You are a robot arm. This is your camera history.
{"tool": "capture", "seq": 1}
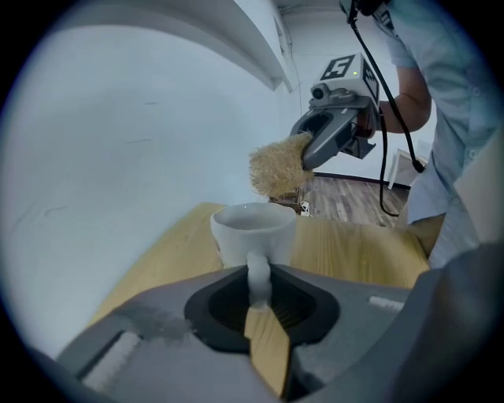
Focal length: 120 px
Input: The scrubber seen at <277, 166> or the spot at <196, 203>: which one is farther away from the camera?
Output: The spot at <196, 203>, by depth.
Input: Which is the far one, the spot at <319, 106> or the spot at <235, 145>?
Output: The spot at <235, 145> sits farther back.
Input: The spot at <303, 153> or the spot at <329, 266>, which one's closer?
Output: The spot at <303, 153> sits closer.
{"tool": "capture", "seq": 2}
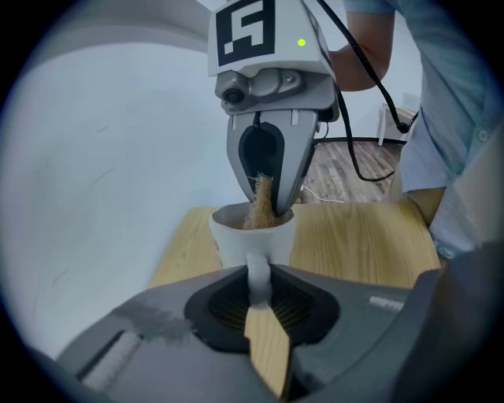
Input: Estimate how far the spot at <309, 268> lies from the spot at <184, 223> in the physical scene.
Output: Somewhere around 34.9 centimetres.
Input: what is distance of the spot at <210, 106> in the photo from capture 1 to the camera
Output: Close to 36.7 centimetres.
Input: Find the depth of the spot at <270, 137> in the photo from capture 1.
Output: 102.0 centimetres from the camera.
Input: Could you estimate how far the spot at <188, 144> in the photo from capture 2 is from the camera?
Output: Looks like 36.8 centimetres.
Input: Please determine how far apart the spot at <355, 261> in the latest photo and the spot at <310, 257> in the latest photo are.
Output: The distance is about 7.1 centimetres.
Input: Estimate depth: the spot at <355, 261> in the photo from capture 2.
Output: It's roughly 13.4 centimetres from the lens.
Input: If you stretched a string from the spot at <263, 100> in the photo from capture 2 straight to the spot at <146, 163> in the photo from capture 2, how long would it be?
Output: Somewhere around 33.0 centimetres.
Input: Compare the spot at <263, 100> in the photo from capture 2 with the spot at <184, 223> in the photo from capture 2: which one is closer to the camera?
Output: The nearer one is the spot at <263, 100> in the photo from capture 2.
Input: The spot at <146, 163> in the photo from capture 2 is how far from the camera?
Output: Looks like 24.2 centimetres.
